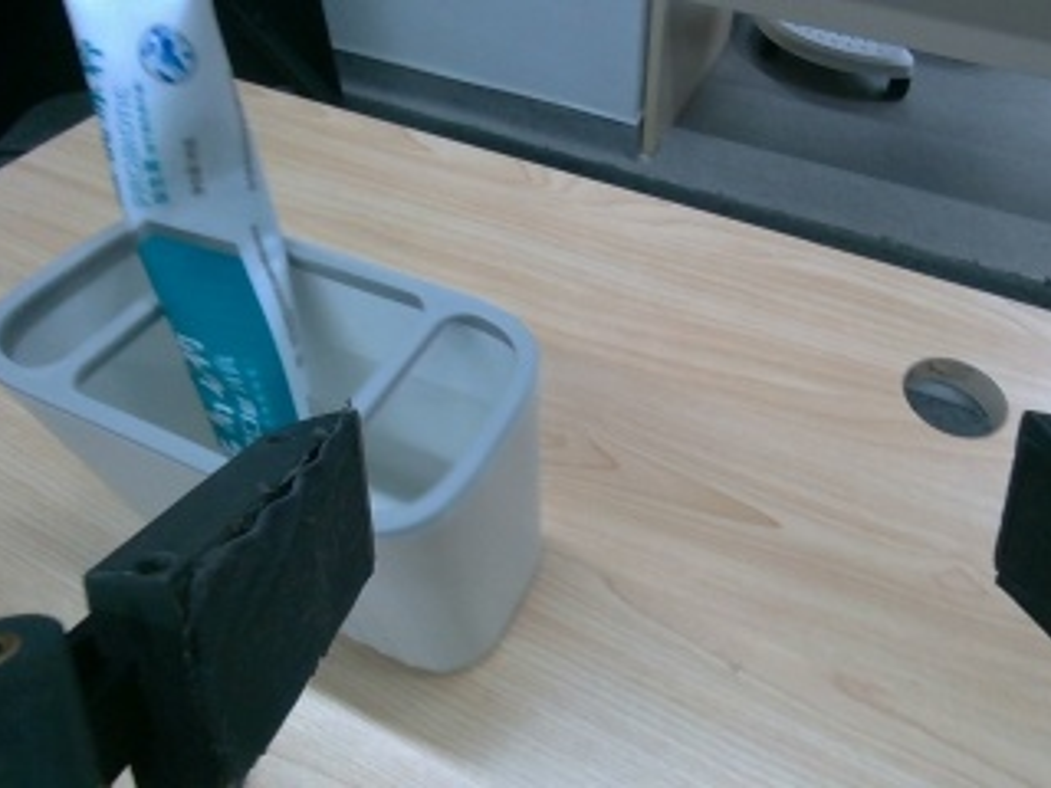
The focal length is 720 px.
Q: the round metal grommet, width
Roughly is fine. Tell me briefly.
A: The round metal grommet: about 2 inches.
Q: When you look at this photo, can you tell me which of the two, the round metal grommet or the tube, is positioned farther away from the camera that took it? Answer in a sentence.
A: It would be the round metal grommet.
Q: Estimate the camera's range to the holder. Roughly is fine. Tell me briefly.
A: 7 inches.
